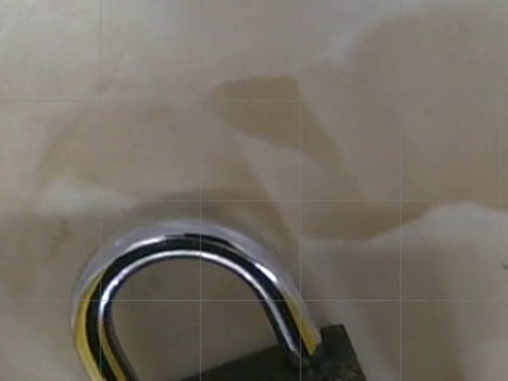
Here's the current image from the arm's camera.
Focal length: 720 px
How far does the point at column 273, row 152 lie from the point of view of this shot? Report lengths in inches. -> Approx. 3.2 inches.
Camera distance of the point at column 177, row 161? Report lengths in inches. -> Approx. 3.2 inches.
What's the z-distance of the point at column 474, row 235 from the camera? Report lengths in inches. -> Approx. 3.3 inches.
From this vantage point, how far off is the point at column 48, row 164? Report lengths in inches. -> Approx. 3.2 inches.
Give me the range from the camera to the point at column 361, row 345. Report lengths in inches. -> Approx. 3.5 inches.
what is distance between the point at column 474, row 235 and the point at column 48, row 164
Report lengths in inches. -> Approx. 2.0 inches.
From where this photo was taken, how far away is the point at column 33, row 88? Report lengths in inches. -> Approx. 3.0 inches.
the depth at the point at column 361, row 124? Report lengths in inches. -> Approx. 3.1 inches.
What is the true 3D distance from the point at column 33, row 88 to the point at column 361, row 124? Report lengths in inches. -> Approx. 1.4 inches.
